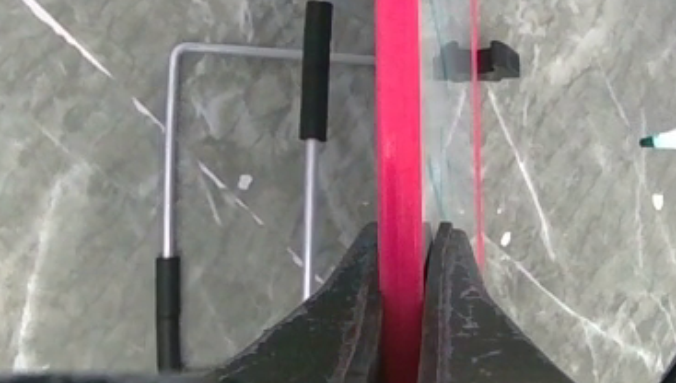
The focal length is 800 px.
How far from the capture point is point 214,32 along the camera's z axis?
0.380 metres

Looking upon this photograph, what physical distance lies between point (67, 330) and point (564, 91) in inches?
10.98

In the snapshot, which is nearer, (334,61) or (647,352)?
(334,61)

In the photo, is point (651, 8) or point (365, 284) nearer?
point (365, 284)

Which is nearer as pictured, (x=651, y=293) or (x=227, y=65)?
(x=227, y=65)

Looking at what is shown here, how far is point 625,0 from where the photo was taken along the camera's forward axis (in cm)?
45.2

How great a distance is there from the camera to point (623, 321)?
1.462ft

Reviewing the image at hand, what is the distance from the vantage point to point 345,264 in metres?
0.116

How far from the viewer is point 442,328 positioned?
93 mm

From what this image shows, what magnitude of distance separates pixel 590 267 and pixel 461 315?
0.367m

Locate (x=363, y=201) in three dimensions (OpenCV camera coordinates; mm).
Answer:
(14, 5, 400)

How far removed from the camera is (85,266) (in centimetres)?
36.3

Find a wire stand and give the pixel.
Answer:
(314, 81)

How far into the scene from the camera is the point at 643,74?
0.454m

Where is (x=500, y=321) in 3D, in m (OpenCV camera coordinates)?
(0.020, 0.016, 0.095)

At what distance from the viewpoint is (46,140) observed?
1.178 ft

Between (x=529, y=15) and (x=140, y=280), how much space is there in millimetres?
245

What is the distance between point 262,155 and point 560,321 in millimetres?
188
